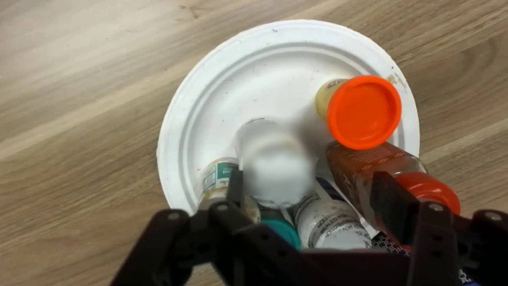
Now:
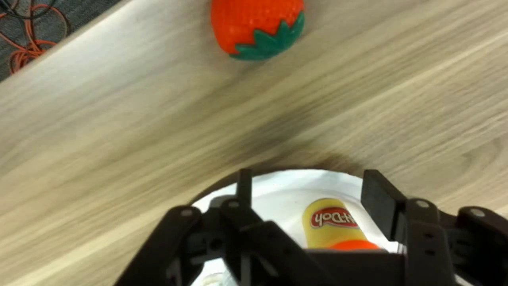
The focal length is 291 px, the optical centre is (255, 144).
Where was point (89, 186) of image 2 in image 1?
[121, 27]
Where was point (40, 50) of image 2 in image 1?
hidden
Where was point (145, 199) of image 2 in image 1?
[171, 52]
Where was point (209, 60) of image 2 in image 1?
out of view
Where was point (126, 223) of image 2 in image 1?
[147, 77]
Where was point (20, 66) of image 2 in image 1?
hidden
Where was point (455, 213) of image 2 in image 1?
[458, 121]
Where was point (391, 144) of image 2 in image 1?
[400, 28]
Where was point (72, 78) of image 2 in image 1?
out of view
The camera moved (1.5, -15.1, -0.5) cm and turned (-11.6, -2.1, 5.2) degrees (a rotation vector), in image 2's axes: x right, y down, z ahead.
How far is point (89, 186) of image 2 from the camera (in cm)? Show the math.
Match in image 1: (121, 27)
Lens distortion: small
Without the rotation = (121, 27) rotated by (11.6, 2.1, -5.2) degrees = (107, -32)
Shift in y = -32 - 186 = -218 px
Pixels from centre = -32 - 144 = -176 px
Depth = (focal length · move down - pixels from centre · move ahead) / shift = (291 · (-15.1) - (-176) · (-0.5)) / (-218) = (-4394.1 - 88) / (-218) = -4482.1 / (-218) = 20.6 cm
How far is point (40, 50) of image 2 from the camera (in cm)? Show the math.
Match in image 1: hidden, so can't triangulate
Estimated depth ≈ 113.6 cm
